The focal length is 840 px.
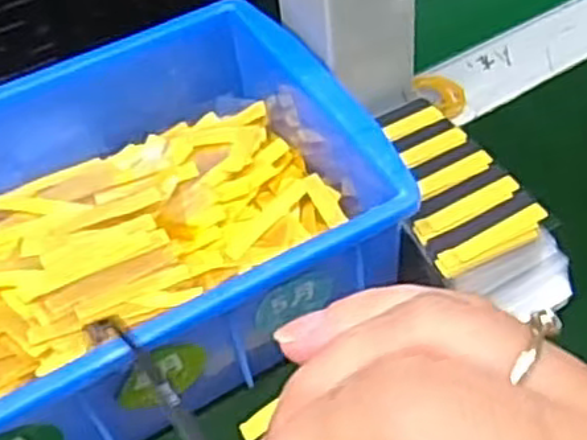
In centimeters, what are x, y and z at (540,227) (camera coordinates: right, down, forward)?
(9.0, 0.3, 29.7)

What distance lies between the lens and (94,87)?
0.35 m

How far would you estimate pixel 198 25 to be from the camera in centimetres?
35.3

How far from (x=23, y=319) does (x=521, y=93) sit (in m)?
0.24

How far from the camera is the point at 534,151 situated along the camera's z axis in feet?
1.23

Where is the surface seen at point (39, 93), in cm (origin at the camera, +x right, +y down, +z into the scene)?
(-9.2, -4.8, 34.0)

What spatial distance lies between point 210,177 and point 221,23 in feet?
0.21

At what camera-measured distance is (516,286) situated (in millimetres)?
292

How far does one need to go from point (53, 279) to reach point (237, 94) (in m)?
0.11

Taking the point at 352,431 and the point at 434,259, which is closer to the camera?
the point at 352,431

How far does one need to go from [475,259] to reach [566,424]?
17.1 cm

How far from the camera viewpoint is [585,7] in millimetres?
443

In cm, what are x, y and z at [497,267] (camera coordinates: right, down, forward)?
(7.3, 1.7, 29.2)

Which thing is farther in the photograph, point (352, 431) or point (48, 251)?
point (48, 251)

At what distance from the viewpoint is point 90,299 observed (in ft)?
1.01

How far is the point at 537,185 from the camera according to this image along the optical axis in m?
0.36

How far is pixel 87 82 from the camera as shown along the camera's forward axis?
1.143 feet

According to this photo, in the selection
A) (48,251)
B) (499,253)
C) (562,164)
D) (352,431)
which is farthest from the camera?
(562,164)

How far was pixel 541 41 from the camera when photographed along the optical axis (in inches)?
16.78

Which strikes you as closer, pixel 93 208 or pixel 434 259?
pixel 434 259

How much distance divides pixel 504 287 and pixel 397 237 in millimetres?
42

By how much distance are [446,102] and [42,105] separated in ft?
0.57

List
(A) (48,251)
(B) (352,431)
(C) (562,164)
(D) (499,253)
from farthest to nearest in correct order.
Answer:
(C) (562,164), (A) (48,251), (D) (499,253), (B) (352,431)
